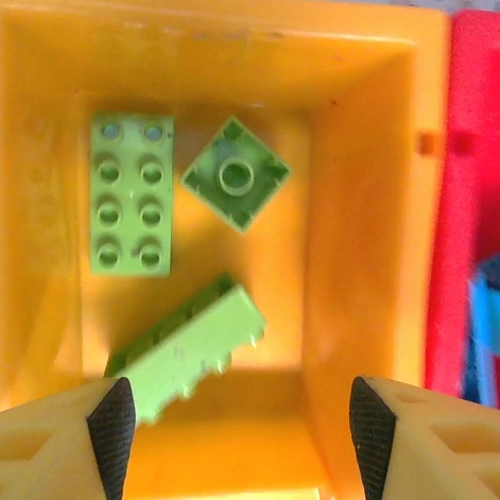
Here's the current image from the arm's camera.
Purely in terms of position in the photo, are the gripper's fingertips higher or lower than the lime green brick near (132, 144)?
lower
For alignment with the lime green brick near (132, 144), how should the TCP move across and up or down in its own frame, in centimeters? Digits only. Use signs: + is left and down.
+4.1, -3.8
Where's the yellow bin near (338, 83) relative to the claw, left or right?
right
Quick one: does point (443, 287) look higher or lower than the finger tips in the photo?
higher
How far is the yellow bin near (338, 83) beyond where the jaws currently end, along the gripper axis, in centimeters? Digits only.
7.6
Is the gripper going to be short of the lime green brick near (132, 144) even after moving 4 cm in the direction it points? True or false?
true
